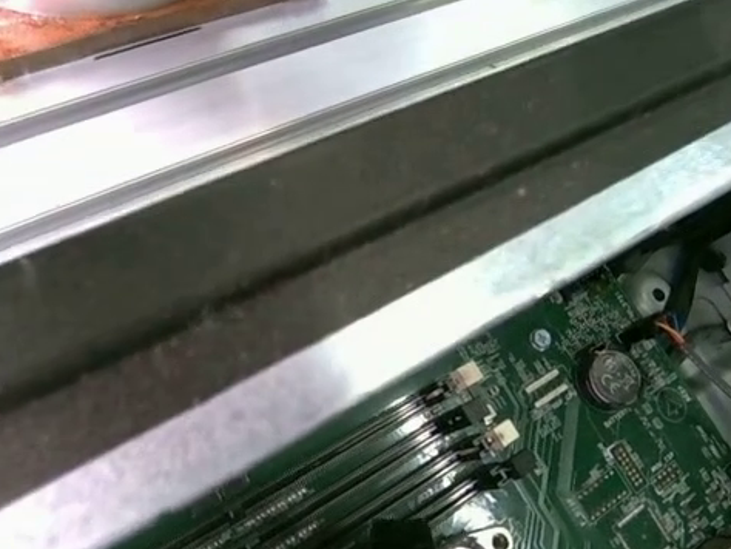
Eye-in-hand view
Question: Of the spot at pixel (691, 147) and the spot at pixel (605, 511), is the latter farther from the camera?
Answer: yep

Question: Relative to the camera, is the spot at pixel (625, 398) farther off than the spot at pixel (227, 455)?
Answer: yep

Question: Estimate the distance from the camera to the spot at pixel (478, 204).
Answer: I'd estimate 49 mm.

Question: How far is the spot at pixel (517, 303) from me, looking through this camera?
Answer: Maybe 47 mm.

Question: From where this photo was taken, how far away is the spot at pixel (51, 139)?
Answer: Close to 222 mm.

